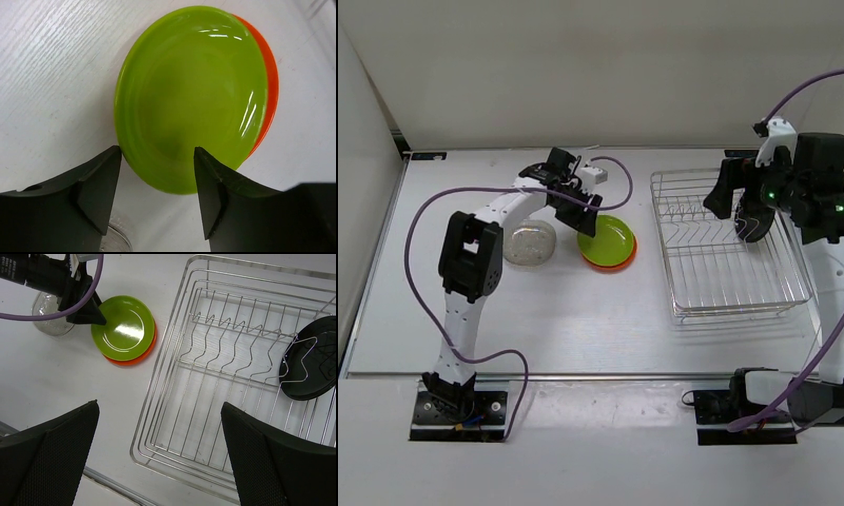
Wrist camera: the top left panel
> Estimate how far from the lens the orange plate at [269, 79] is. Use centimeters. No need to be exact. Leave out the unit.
19
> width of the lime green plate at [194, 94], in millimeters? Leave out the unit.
161
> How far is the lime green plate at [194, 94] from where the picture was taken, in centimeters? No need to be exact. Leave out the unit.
18
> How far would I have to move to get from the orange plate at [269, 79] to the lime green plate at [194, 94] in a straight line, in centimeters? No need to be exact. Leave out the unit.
8
